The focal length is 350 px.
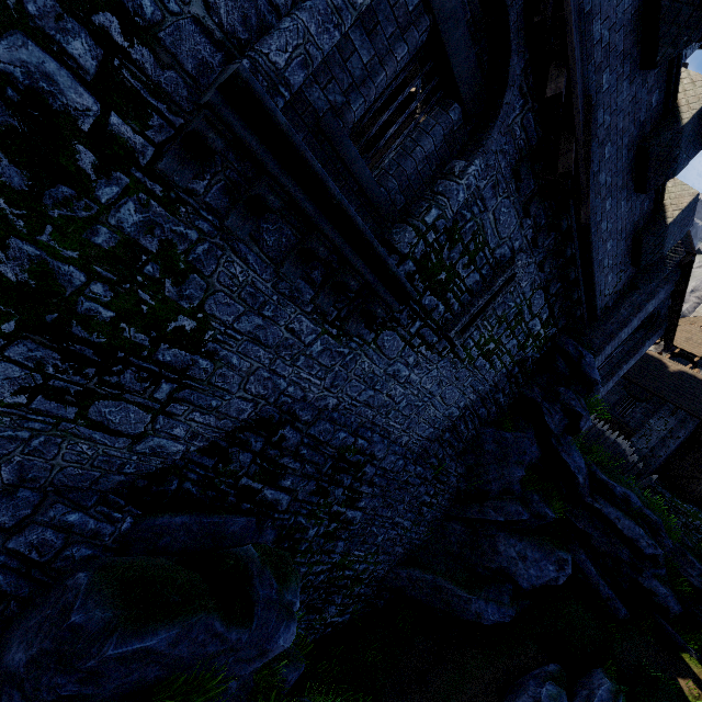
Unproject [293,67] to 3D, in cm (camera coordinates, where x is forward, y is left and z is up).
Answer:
(394, 65, 319)

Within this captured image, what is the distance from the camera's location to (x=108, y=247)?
410 cm

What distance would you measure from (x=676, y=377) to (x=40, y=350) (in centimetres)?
2998

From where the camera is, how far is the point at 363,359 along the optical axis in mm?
7402

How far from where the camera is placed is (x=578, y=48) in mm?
5277

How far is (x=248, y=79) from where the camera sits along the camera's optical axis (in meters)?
3.45

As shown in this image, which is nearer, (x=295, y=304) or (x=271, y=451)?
(x=295, y=304)

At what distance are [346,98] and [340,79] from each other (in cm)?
22

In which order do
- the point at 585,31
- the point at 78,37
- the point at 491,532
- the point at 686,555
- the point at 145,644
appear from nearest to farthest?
the point at 78,37, the point at 145,644, the point at 585,31, the point at 491,532, the point at 686,555

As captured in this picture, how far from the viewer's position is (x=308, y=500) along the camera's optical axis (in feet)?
26.9

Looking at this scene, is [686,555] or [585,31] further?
[686,555]

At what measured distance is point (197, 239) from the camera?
4.55 meters

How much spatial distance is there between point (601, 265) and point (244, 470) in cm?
1070

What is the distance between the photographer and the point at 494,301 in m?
8.52

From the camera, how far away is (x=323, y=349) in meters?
6.67

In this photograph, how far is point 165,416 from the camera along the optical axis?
18.6 ft

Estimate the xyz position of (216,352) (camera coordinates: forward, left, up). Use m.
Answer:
(5.55, 2.12, -0.03)

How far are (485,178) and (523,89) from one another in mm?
1405

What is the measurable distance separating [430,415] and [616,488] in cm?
994

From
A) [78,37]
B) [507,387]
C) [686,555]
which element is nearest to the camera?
[78,37]

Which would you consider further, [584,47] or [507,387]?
[507,387]

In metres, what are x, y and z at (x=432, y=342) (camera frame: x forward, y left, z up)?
(8.35, -1.94, 0.20)

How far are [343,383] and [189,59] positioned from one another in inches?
219
